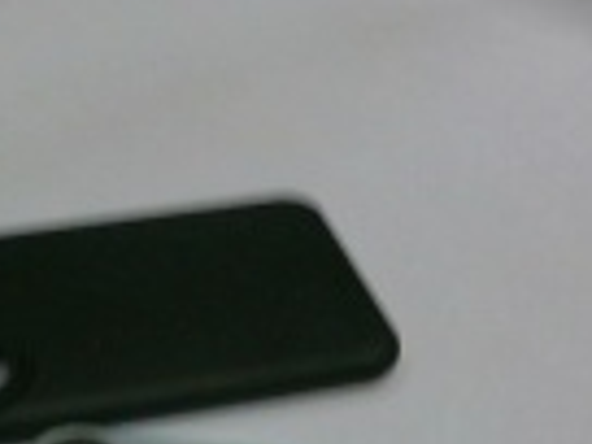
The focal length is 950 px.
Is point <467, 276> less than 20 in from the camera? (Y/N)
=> Y
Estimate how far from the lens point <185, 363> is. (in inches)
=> 9.6 in
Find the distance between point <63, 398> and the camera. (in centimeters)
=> 22.9 cm
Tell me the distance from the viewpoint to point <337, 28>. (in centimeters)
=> 42.8 cm
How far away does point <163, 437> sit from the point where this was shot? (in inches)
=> 9.3 in
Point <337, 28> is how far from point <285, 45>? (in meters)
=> 0.031 m
